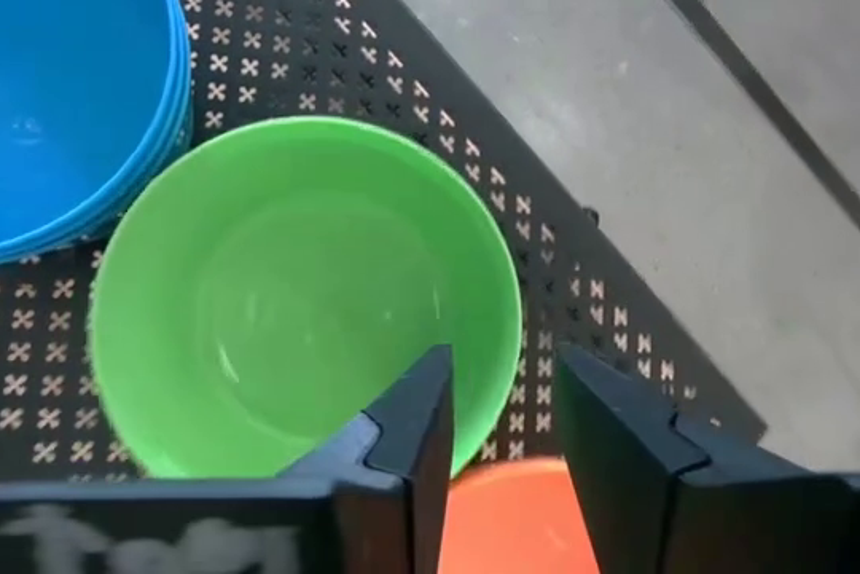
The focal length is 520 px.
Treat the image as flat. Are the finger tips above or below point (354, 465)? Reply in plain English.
The finger tips appear above point (354, 465) in the image.
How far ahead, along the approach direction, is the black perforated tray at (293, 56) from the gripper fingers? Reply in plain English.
Along the tool axis, the black perforated tray at (293, 56) sits beyond the tool tip by 12.8 centimeters.
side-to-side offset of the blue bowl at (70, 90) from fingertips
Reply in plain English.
I need to move sideways to line up with the blue bowl at (70, 90), and the move is 15.2 centimeters left.
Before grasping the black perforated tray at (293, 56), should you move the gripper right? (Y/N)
N
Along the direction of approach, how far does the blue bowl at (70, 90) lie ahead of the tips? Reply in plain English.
Along the gripper's pointing direction, the blue bowl at (70, 90) lies ahead of the fingertips by 10.0 centimeters.
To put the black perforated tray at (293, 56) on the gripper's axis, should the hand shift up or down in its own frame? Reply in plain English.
For pointing at the black perforated tray at (293, 56), the required vertical shift in the end effector's frame is up.
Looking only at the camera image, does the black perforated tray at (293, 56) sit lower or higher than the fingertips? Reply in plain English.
In the camera image, the black perforated tray at (293, 56) appears higher than the fingertips.
